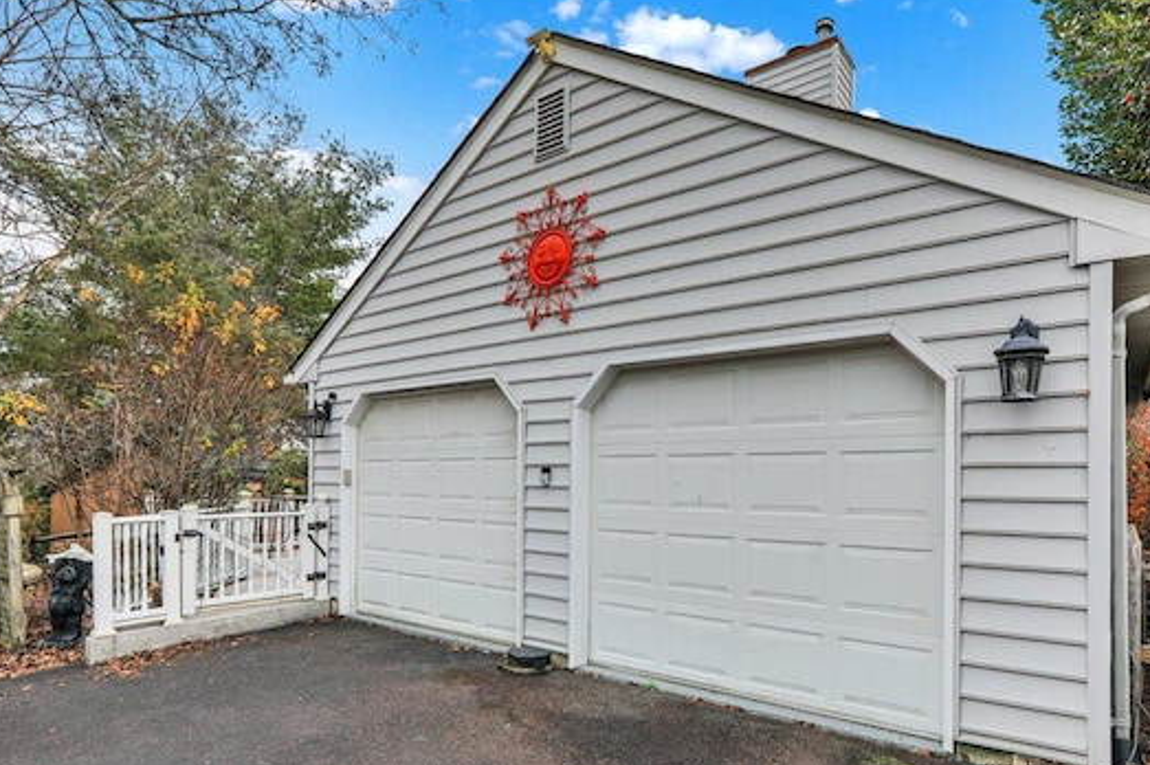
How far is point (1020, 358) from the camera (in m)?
3.041
